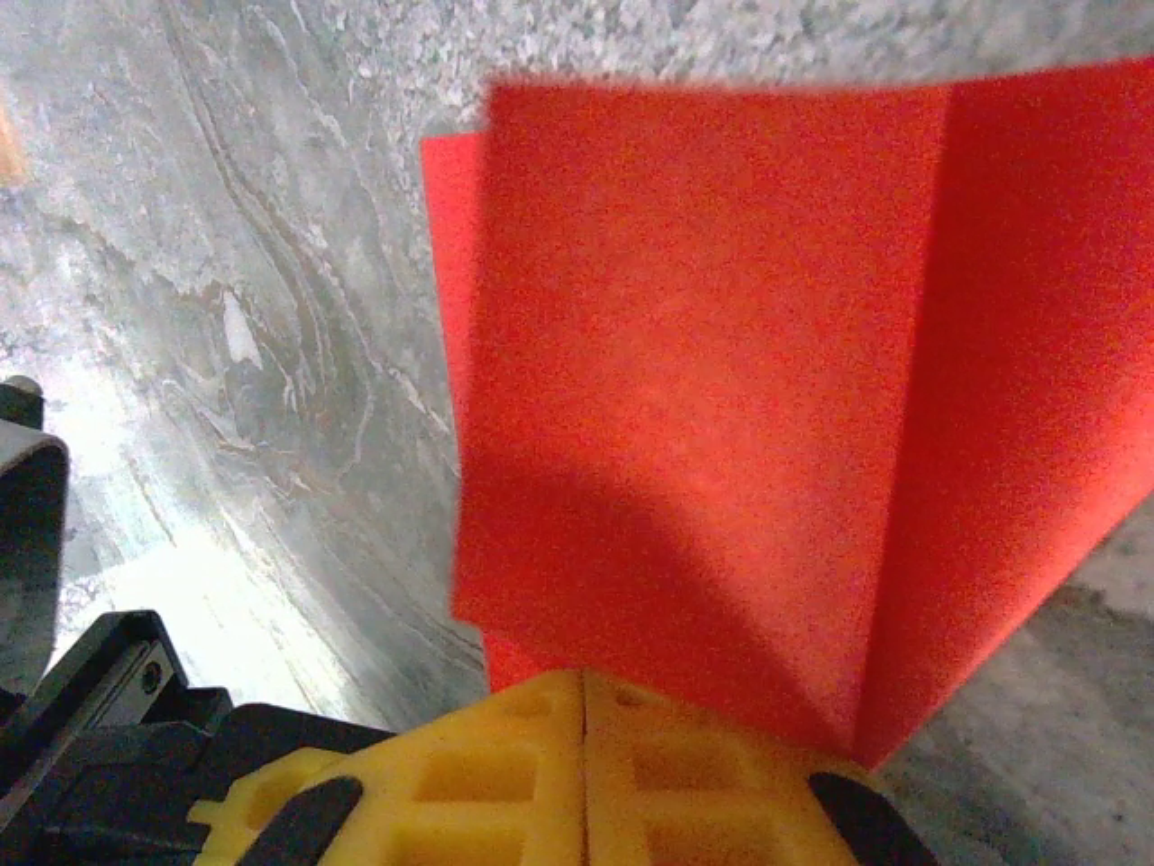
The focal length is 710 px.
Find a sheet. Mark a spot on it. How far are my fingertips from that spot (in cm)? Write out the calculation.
Where the fingertips would meet: at (587, 700), depth ≈ 9.3 cm
Sheet: at (704, 359), depth ≈ 6.0 cm
Forward = object depth − fingertip depth = 6.0 − 9.3 = -3.3 cm
Right of the fingertips ≈ 1.0 cm
Down from the fingertips ≈ -4.2 cm
Total distance = √(forward² + right² + down²) = √((-3.3)² + 1.0² + (-4.2)²) = 5.4 cm
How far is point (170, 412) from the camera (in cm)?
24.2
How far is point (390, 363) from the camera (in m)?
0.113
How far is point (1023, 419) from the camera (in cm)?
4.6
